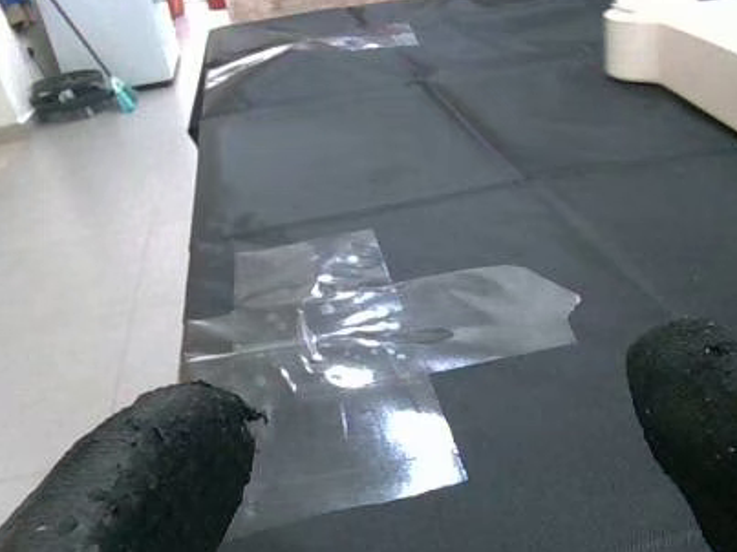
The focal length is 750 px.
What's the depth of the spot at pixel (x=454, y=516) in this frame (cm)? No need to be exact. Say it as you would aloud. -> Seventeen centimetres.
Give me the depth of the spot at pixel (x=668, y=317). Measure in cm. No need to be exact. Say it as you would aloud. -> Twenty-two centimetres.
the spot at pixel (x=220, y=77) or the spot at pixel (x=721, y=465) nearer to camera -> The spot at pixel (x=721, y=465).
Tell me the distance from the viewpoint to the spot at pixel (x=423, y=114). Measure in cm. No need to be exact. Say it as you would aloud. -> Forty-four centimetres.
